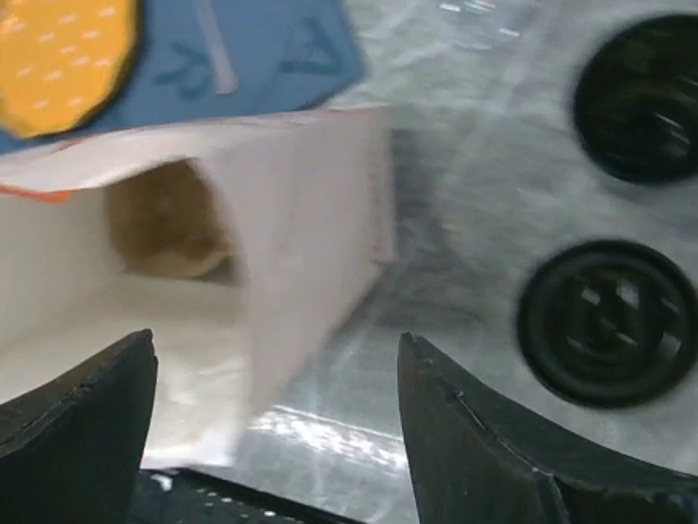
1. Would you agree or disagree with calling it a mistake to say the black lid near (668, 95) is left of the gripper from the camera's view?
Agree
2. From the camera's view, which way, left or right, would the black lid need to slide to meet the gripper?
Left
